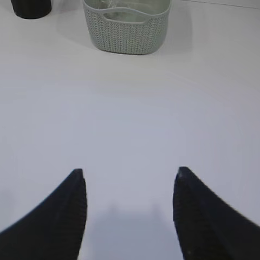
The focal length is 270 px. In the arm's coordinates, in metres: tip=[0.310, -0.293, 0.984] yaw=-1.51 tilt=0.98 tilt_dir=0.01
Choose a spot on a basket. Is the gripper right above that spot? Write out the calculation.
Basket: pixel (126, 32)
Where the gripper would land: (111, 242)
Error right in the picture ≈ 0.019 m
Error up in the picture ≈ 0.324 m
Picture right, in the arm's axes = (cos(yaw), sin(yaw)) = (cos(-1.51), sin(-1.51)) = (0.061, -0.998)
Picture up, in the arm's axes = (-sin(yaw), cos(yaw)) = (0.998, 0.061)
Move = error right * picture right + error up * picture up = 0.019 * (0.061, -0.998) + 0.324 * (0.998, 0.061) = (0.325, 0.001) m
Target = tip + move = (0.310, -0.293) + (0.325, 0.001) = (0.635, -0.292) m
Length of the move = sqrt(0.325^2 + 0.001^2) = 0.325 m
Lined up (within 0.02 m)? 0.325 >= 0.02, so no
